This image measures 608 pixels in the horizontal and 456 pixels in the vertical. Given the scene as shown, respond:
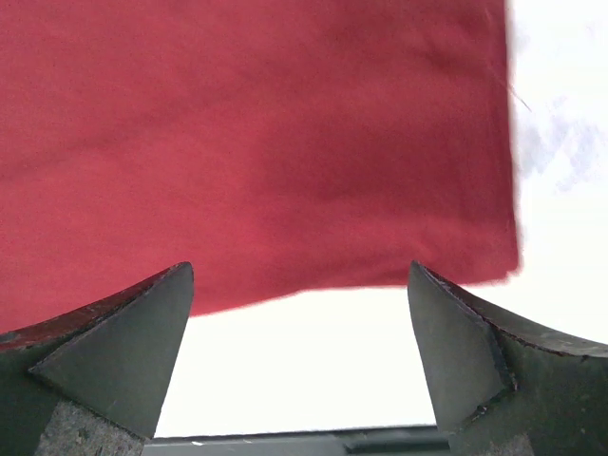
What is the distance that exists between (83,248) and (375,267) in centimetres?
17.2

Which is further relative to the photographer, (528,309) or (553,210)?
(528,309)

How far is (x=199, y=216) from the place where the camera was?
0.202m

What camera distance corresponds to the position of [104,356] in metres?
0.087

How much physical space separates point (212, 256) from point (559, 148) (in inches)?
7.19

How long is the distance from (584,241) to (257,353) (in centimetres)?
19.9

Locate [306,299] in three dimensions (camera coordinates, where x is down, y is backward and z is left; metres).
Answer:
(0.044, -0.221, 0.003)

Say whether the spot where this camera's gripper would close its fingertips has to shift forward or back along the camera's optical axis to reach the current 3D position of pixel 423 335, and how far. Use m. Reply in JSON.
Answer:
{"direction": "back", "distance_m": 0.022}

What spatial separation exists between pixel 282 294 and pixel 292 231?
0.044 metres

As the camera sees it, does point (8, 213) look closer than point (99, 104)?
No

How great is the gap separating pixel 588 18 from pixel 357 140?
100 millimetres

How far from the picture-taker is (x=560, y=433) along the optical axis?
0.199 ft

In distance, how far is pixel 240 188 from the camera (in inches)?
7.56

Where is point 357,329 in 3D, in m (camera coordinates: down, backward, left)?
(0.063, -0.228, -0.028)

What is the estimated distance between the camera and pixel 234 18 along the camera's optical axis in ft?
0.513

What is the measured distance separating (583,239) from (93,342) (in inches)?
8.46

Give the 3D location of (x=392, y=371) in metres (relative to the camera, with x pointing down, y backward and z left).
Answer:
(0.095, -0.242, -0.053)

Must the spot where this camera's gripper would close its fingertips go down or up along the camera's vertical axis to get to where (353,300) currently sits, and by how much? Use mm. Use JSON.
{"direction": "down", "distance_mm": 25}

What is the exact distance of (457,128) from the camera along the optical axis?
16.8 cm

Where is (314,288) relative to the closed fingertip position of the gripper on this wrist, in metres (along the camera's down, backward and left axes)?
(0.018, -0.067, -0.007)

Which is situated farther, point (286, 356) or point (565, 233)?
point (286, 356)

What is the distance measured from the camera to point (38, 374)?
0.218ft

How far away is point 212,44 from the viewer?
0.162 m

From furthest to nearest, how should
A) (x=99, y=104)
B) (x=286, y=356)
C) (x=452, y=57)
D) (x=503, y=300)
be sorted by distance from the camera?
(x=286, y=356) → (x=503, y=300) → (x=99, y=104) → (x=452, y=57)

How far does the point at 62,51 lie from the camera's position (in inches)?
6.67

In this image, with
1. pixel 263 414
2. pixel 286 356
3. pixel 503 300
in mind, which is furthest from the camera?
pixel 263 414

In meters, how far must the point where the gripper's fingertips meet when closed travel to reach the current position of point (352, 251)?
0.060
